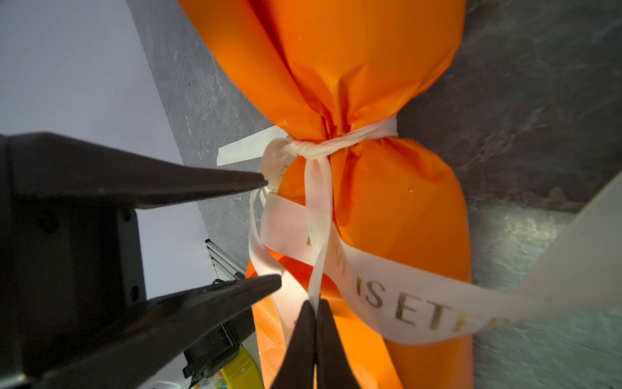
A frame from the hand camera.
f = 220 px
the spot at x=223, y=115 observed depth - 11.8 inches
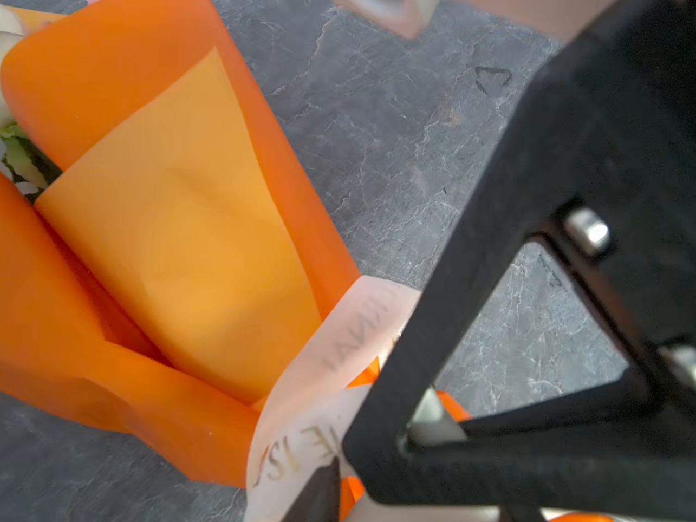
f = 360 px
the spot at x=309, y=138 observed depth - 11.8 inches
